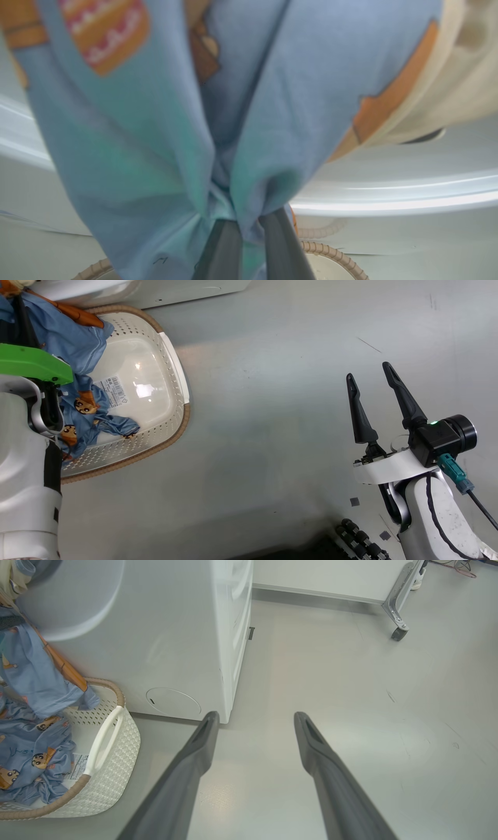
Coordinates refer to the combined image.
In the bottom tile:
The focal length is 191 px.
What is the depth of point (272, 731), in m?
0.457
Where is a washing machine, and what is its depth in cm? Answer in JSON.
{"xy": [175, 638], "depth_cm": 25.5}
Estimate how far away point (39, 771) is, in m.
0.315
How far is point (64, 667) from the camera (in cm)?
29.9
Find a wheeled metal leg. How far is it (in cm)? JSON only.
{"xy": [399, 606], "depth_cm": 78.9}
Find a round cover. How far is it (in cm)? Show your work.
Position in the image: (173, 701)
Edge pixels: (146, 697), (200, 708)
Apparent size = √((200 - 146)² + (708 - 697)²) = 55 px
Physical size ≈ 10.6 cm
Depth = focal length · physical size / apparent size = 191 · 10.6 / 55 = 36.8 cm
